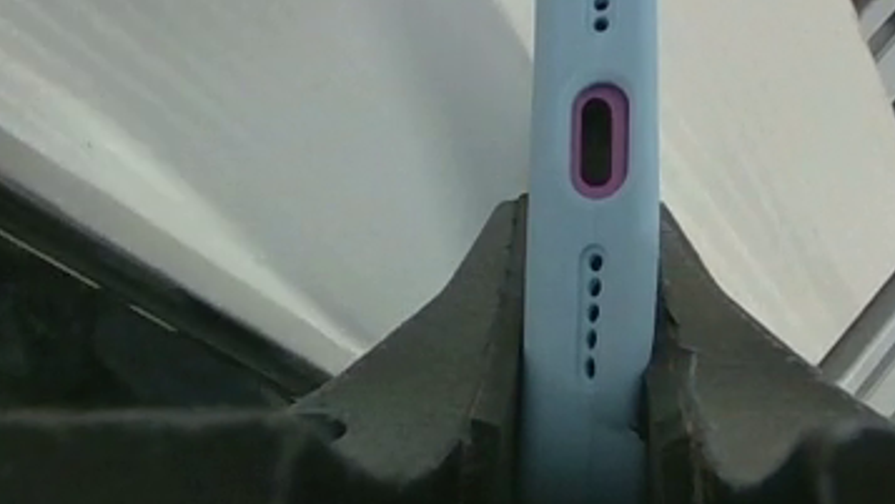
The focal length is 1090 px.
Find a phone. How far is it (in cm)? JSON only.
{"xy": [590, 309], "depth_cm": 9.9}
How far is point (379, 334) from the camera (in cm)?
22.5
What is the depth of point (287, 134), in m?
0.197
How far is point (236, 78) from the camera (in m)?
0.187
